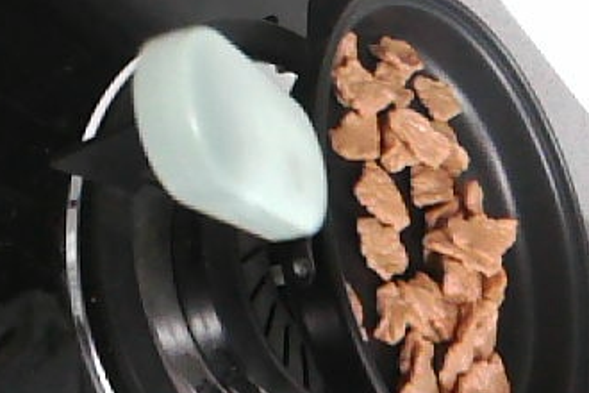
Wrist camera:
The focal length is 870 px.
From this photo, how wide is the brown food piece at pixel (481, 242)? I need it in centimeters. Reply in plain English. Side to side, the width of the brown food piece at pixel (481, 242) is about 2.1 cm.
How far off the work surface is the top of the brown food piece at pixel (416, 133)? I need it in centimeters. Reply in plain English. Measured up from the work surface, the highest point of the brown food piece at pixel (416, 133) is at 7.9 cm.
